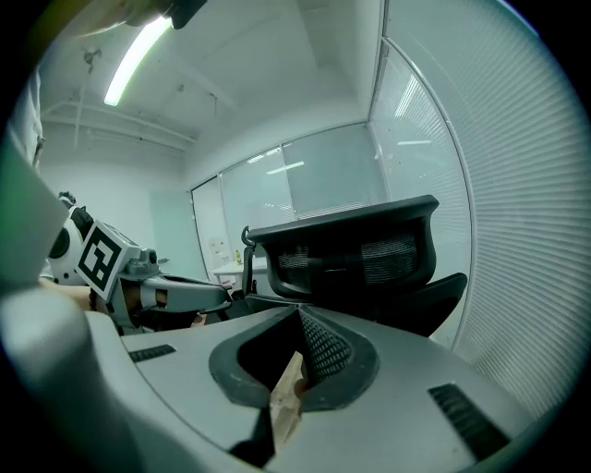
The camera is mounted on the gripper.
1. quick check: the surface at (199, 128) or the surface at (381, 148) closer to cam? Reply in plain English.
Depth-wise, of the surface at (199, 128) and the surface at (381, 148), the nearer is the surface at (381, 148).
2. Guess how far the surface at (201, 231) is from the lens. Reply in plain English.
The surface at (201, 231) sits 8.6 feet from the camera.
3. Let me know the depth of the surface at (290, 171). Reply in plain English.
From where the picture was taken, the surface at (290, 171) is about 6.1 feet away.
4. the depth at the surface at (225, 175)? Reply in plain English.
The camera is separated from the surface at (225, 175) by 7.3 feet.
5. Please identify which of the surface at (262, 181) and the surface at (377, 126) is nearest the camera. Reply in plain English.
Looking at the surface at (262, 181) and the surface at (377, 126), the camera sits closer to the surface at (377, 126).
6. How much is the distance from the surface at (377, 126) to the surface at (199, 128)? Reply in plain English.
Taking depth into account, the surface at (377, 126) and the surface at (199, 128) are 11.6 feet apart.
